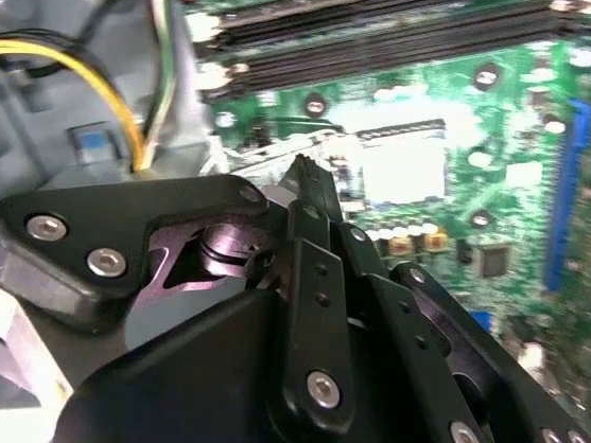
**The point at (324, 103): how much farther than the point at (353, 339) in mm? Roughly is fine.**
101 millimetres

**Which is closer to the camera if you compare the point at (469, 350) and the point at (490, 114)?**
The point at (469, 350)

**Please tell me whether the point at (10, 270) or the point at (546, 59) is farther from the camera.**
The point at (546, 59)

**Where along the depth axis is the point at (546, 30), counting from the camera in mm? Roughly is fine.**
167 millimetres

